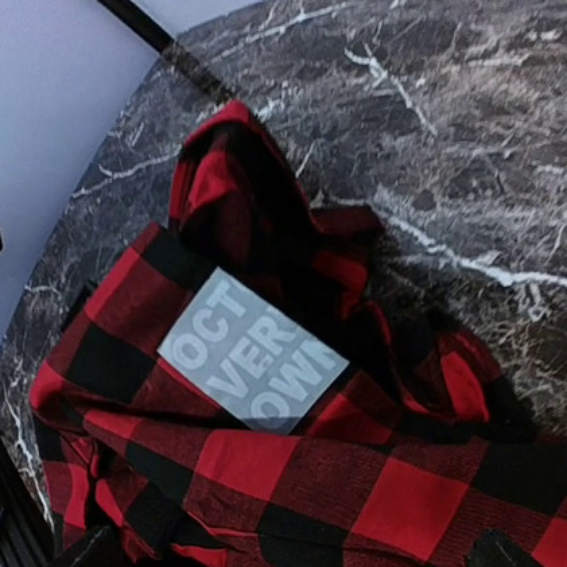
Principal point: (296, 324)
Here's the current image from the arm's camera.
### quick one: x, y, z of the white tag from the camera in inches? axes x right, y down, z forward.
(-1.1, 0.3, 7.7)

